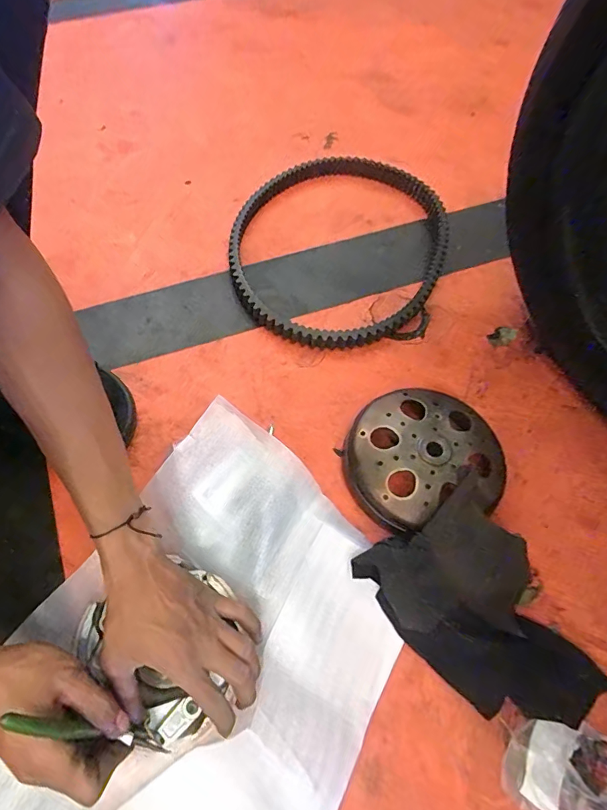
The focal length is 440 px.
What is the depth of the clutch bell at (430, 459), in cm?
45.7
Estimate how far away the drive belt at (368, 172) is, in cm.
60.0
